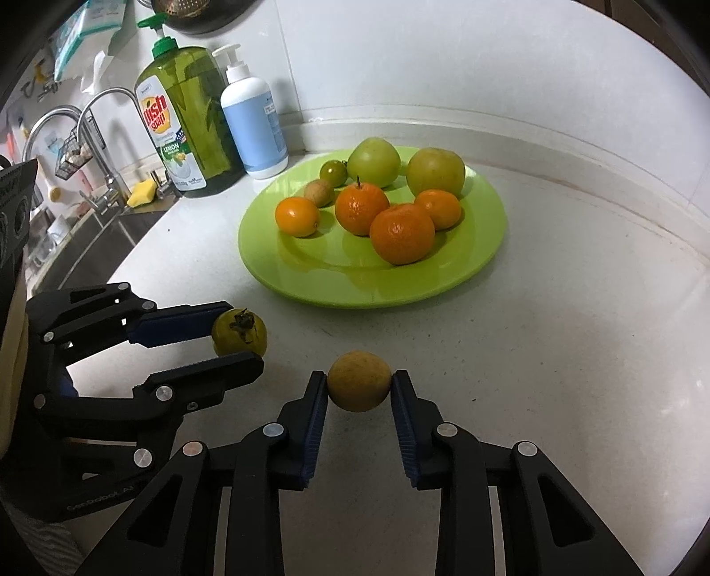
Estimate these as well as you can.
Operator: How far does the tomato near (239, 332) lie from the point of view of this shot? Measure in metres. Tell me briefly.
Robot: Somewhere near 0.116 m.
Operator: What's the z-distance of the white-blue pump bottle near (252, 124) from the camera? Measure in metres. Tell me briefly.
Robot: Around 0.244 m.
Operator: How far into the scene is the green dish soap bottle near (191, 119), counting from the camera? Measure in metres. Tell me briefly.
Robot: Its depth is about 0.221 m.
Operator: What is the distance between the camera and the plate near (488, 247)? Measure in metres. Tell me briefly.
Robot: Around 0.165 m.
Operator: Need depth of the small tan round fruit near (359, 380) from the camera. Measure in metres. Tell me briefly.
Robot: The camera is 0.109 m from the small tan round fruit near (359, 380).
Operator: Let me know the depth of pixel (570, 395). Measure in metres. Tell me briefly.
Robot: Around 0.118 m.
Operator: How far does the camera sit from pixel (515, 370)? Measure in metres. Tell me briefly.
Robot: I'd estimate 0.135 m.
